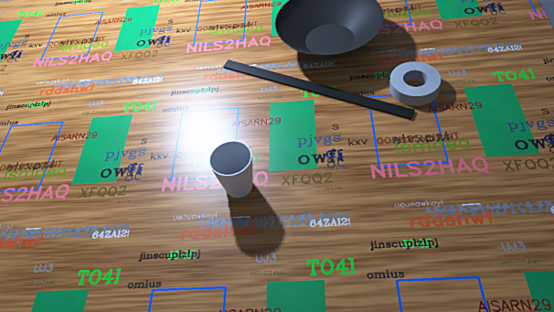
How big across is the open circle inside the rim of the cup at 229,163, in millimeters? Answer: 49 mm
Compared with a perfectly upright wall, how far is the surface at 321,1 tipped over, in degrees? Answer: 44°
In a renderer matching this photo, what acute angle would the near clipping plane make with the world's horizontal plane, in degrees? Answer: 38°
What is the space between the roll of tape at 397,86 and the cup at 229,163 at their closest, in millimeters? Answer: 223 mm
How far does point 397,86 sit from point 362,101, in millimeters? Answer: 50 mm
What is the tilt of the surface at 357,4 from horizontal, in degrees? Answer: 46°
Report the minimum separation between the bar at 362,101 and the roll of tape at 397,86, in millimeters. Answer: 8 mm
